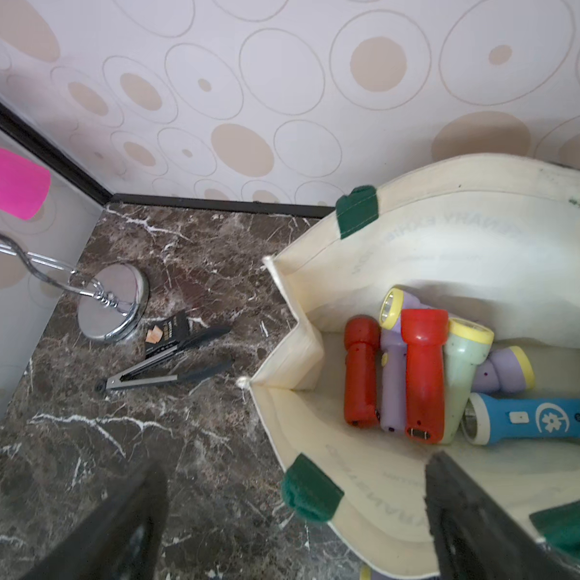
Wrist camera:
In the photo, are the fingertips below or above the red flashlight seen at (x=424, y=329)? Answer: below
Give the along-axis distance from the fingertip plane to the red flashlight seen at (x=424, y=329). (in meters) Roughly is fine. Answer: 0.20 meters
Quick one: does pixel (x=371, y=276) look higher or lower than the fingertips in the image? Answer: higher
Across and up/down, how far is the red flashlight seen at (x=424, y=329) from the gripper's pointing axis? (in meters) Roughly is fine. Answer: 0.12 meters right and 0.09 meters down
